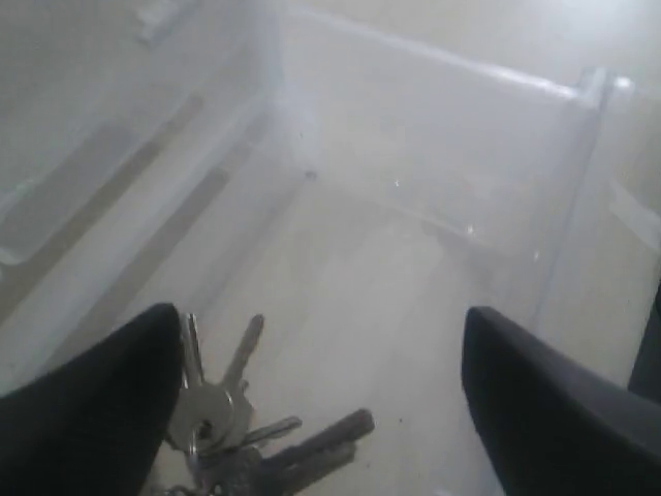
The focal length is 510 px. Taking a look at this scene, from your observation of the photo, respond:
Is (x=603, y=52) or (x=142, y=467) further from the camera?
(x=603, y=52)

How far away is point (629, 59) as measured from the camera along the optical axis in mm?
384

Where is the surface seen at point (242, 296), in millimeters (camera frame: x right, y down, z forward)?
(-51, 42, 302)

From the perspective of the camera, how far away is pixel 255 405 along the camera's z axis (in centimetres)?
26.7

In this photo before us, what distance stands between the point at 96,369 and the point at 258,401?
18.9 centimetres

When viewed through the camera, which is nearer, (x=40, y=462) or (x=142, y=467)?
(x=40, y=462)

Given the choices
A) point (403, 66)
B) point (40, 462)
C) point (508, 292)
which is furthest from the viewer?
point (403, 66)

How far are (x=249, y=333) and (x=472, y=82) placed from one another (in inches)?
9.76

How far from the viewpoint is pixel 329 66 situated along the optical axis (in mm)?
406

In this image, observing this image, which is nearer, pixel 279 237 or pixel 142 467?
pixel 142 467

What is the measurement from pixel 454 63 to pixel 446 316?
0.213 meters

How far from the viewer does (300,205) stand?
334 millimetres

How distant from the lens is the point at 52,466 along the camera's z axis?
6.7cm

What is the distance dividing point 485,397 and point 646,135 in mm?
310

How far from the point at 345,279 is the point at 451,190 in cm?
9.4

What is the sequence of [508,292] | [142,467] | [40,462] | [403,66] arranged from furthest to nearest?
[403,66], [508,292], [142,467], [40,462]

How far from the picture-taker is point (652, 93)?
14.32 inches

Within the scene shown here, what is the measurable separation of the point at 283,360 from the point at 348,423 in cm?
4.8

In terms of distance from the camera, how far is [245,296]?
30.2 centimetres

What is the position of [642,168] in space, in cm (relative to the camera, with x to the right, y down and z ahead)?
(20.1, -3.6, 32.9)

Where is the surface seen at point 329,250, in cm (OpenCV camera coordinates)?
(0.1, 1.6, 31.3)

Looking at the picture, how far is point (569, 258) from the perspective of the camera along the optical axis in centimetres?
29.9

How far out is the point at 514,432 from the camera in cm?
9.5
